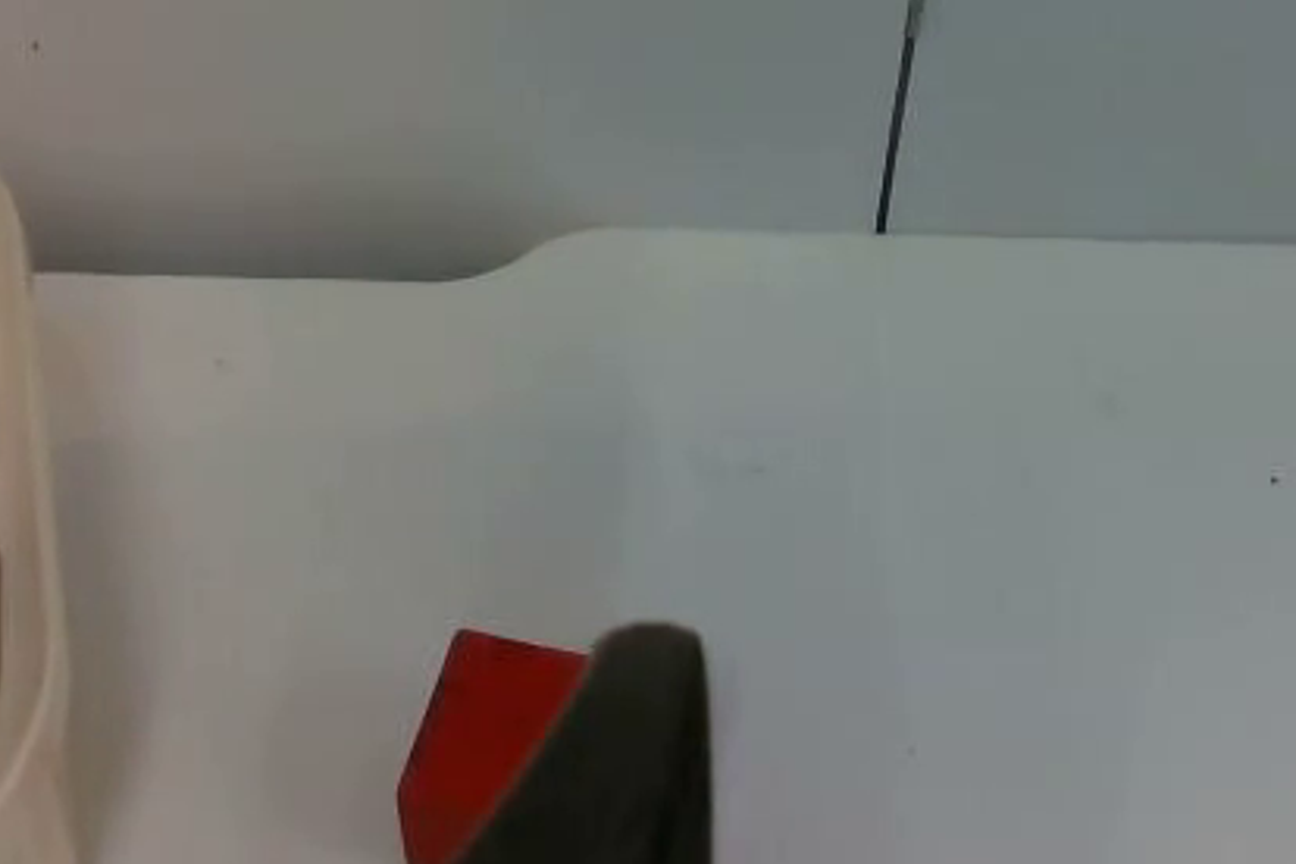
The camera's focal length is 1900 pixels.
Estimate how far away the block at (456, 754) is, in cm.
50.1
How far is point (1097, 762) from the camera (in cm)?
57.6
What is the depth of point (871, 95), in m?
0.677
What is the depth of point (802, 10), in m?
0.646
